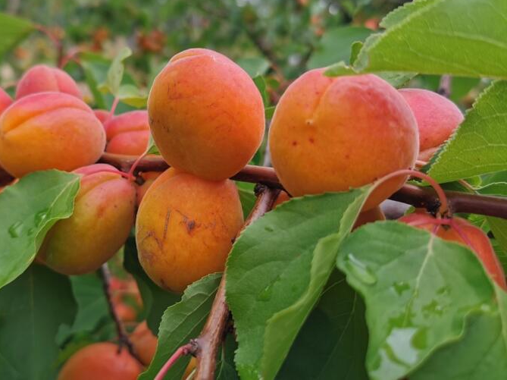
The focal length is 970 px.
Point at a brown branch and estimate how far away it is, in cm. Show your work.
Pixel: (115, 315)
Opposite edges: (100, 267), (143, 365)
Size in pixels = √((143 − 100)² + (365 − 267)²) = 107 px
True size ≈ 4.8 cm
Distance = focal length × true size ÷ size in pixels = 970 × 4.8 ÷ 107 = 43.5 cm
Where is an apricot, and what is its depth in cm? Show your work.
Pixel: (342, 136)
Opposite edges: (269, 134), (417, 137)
Size in pixels = √((417 − 269)² + (137 − 134)²) = 148 px
True size ≈ 4.2 cm
Distance = focal length × true size ÷ size in pixels = 970 × 4.2 ÷ 148 = 27.5 cm
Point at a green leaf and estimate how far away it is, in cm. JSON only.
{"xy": [23, 224], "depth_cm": 32.6}
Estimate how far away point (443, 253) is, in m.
0.248
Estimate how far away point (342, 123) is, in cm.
27.2
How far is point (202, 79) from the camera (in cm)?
29.4
